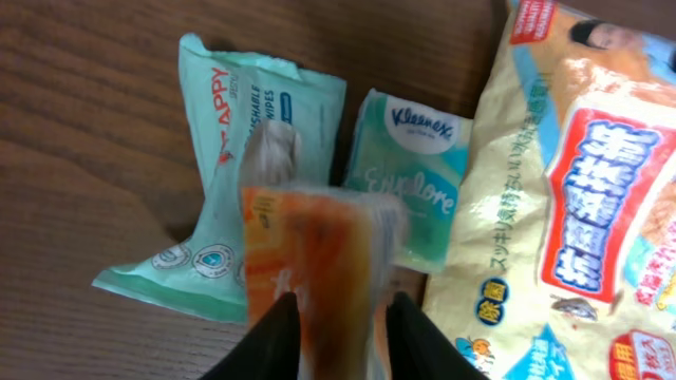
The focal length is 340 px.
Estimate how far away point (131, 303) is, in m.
0.151
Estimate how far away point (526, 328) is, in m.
0.144
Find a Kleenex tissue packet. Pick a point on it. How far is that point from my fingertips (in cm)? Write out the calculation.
Where the fingertips would meet: at (337, 312), depth ≈ 9.5 cm
Kleenex tissue packet: at (412, 158), depth ≈ 15.1 cm
Ahead = object depth - fingertip depth = 15.1 - 9.5 = 5.6 cm
Right of the fingertips ≈ 3.2 cm
Down from the fingertips ≈ -4.8 cm
Distance = sqrt(ahead^2 + right^2 + down^2) = sqrt(5.6^2 + 3.2^2 + (-4.8)^2) = 8.0 cm
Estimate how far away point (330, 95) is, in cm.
15.8
